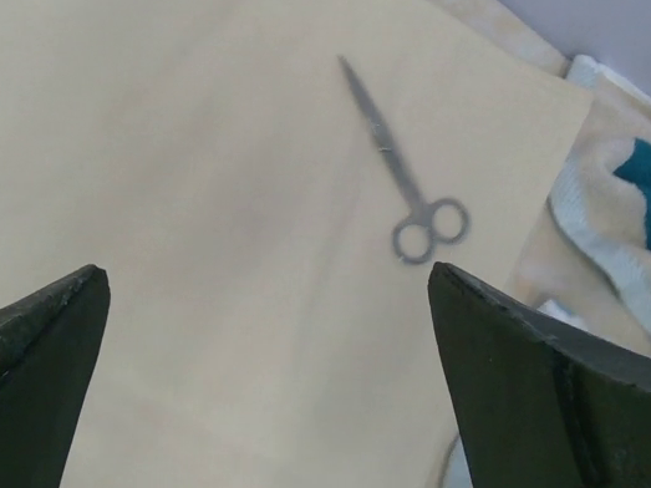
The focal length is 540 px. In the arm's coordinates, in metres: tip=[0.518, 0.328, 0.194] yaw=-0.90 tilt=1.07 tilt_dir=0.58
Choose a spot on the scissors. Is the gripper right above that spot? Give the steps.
Scissors: pixel (420, 220)
Going straight down, the gripper lands at: (225, 291)
Gap right in the picture ≈ 0.120 m
Gap up in the picture ≈ 0.044 m
Picture right, in the arm's axes = (cos(yaw), sin(yaw)) = (cos(-0.90), sin(-0.90)) = (0.622, -0.783)
Picture up, in the arm's axes = (-sin(yaw), cos(yaw)) = (0.783, 0.622)
Move = gap right × picture right + gap up × picture up = 0.120 × (0.622, -0.783) + 0.044 × (0.783, 0.622) = (0.109, -0.067) m
Goal = tip + move = (0.518, 0.328) + (0.109, -0.067) = (0.627, 0.261) m
Length of the move = √(0.109² + (-0.067)²) = 0.128 m
Lined up (within 0.02 m)? 0.128 ≥ 0.02, so no
